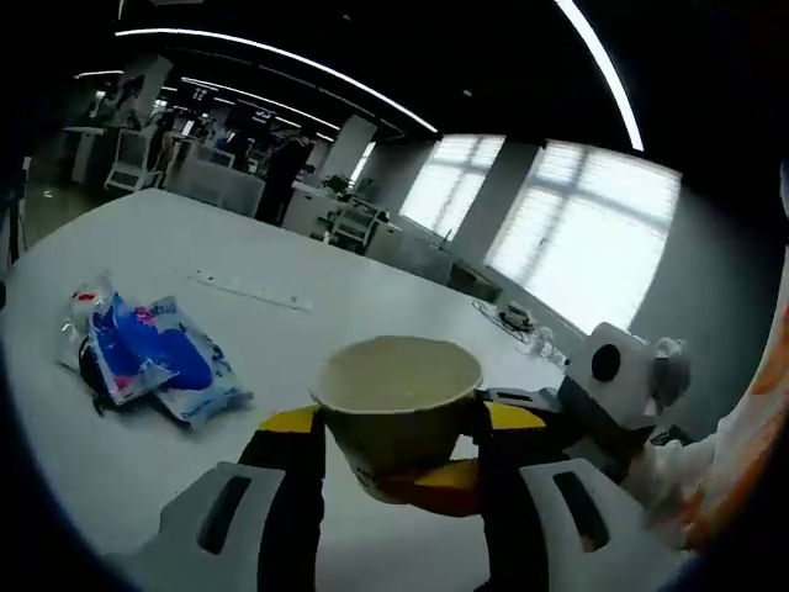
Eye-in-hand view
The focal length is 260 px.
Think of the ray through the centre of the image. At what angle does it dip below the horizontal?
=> About 18°.
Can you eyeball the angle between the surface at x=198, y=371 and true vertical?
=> About 86°.
